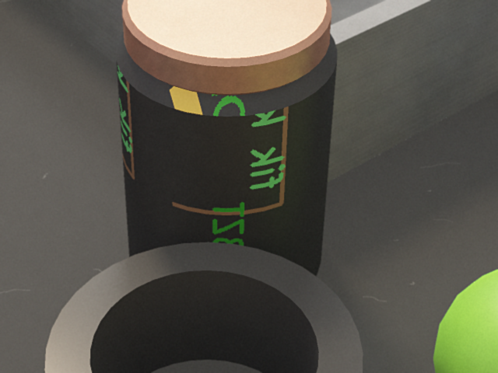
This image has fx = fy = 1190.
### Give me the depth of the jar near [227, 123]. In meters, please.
0.399 metres

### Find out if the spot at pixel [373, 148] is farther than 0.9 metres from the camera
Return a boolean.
False

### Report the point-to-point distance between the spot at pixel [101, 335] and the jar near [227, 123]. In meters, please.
0.085 metres

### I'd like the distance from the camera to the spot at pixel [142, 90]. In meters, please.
0.407 metres

